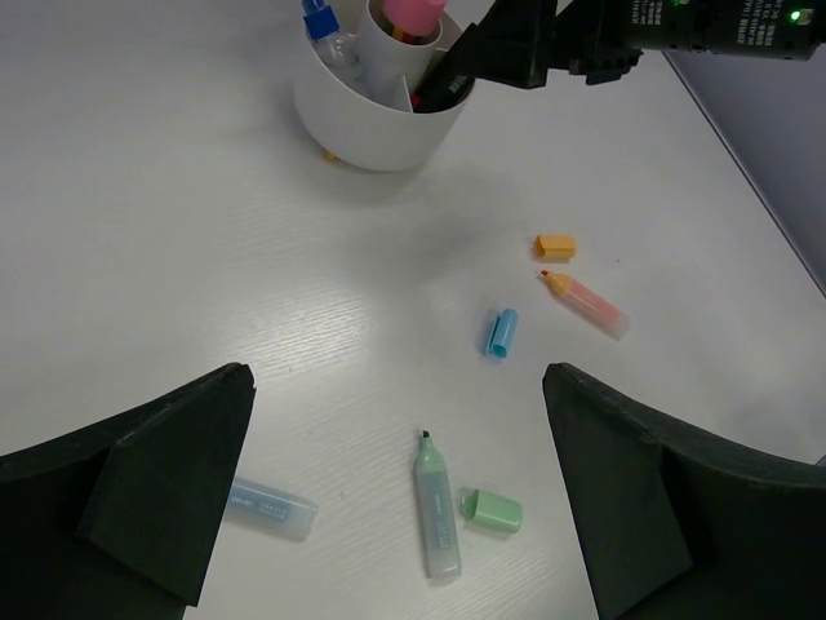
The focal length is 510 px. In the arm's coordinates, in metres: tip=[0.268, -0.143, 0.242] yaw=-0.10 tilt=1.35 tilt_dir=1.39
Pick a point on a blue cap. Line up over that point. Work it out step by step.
Blue cap: pixel (506, 323)
Spot straight below the gripper: (298, 478)
Offset right in the image ≈ 0.162 m
Offset up in the image ≈ 0.133 m
Image right, in the arm's axes = (cos(yaw), sin(yaw)) = (cos(-0.10), sin(-0.10)) = (0.995, -0.100)
Image up, in the arm's axes = (-sin(yaw), cos(yaw)) = (0.100, 0.995)
Move = offset right × image right + offset up × image up = 0.162 × (0.995, -0.100) + 0.133 × (0.100, 0.995) = (0.174, 0.116) m
New position = tip + move = (0.268, -0.143) + (0.174, 0.116) = (0.442, -0.027) m
Distance to move = √(0.174² + 0.116²) = 0.209 m
Already lined up (within 0.02 m)? 0.209 ≥ 0.02, so no
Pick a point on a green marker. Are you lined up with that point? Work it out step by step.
Green marker: pixel (443, 561)
Spot straight below the gripper: (298, 478)
Offset right in the image ≈ 0.105 m
Offset up in the image ≈ -0.052 m
Image right, in the arm's axes = (cos(yaw), sin(yaw)) = (cos(-0.10), sin(-0.10)) = (0.995, -0.100)
Image up, in the arm's axes = (-sin(yaw), cos(yaw)) = (0.100, 0.995)
Move = offset right × image right + offset up × image up = 0.105 × (0.995, -0.100) + (-0.052) × (0.100, 0.995) = (0.099, -0.062) m
New position = tip + move = (0.268, -0.143) + (0.099, -0.062) = (0.367, -0.205) m
Distance to move = √(0.099² + (-0.062)²) = 0.117 m
Lined up (within 0.02 m)? 0.117 ≥ 0.02, so no
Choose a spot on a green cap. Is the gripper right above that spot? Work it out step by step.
Green cap: pixel (492, 510)
Spot straight below the gripper: (298, 478)
Offset right in the image ≈ 0.142 m
Offset up in the image ≈ -0.019 m
Image right, in the arm's axes = (cos(yaw), sin(yaw)) = (cos(-0.10), sin(-0.10)) = (0.995, -0.100)
Image up, in the arm's axes = (-sin(yaw), cos(yaw)) = (0.100, 0.995)
Move = offset right × image right + offset up × image up = 0.142 × (0.995, -0.100) + (-0.019) × (0.100, 0.995) = (0.139, -0.033) m
New position = tip + move = (0.268, -0.143) + (0.139, -0.033) = (0.407, -0.176) m
Distance to move = √(0.139² + (-0.033)²) = 0.143 m
Lined up (within 0.02 m)? 0.143 ≥ 0.02, so no
